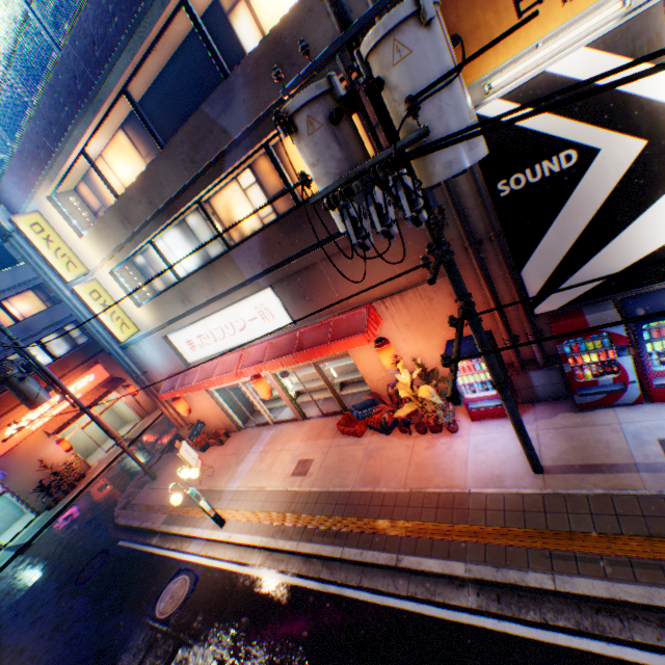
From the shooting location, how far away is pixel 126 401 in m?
24.5

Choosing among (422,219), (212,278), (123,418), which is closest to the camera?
(422,219)

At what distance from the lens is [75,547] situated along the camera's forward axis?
14.5 metres

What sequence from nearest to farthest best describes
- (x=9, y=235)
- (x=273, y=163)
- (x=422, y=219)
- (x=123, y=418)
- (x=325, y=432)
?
(x=422, y=219) < (x=273, y=163) < (x=325, y=432) < (x=9, y=235) < (x=123, y=418)

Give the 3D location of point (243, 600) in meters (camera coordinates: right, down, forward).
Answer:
(-2.15, 6.48, 8.05)

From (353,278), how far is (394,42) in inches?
235

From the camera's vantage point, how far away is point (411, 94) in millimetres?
3408

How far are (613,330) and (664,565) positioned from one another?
12.2 ft

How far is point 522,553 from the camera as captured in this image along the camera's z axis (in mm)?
5766

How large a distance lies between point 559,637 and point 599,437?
364 centimetres

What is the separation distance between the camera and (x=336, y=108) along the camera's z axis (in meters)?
3.91

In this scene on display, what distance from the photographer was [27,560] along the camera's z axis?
51.8 ft

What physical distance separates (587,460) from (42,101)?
16145 mm

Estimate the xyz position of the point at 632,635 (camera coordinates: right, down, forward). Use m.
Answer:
(4.07, 4.11, 4.52)

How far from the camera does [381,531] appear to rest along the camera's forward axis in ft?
24.4

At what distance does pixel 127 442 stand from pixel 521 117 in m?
26.8

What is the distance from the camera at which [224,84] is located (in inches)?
287

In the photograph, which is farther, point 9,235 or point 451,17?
point 9,235

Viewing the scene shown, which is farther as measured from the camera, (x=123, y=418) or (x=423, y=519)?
(x=123, y=418)

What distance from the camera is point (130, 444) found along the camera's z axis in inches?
869

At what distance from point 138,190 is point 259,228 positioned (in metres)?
3.60

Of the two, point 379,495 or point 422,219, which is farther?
point 379,495

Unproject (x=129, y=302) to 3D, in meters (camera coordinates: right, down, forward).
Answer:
(-7.90, -1.15, 12.94)
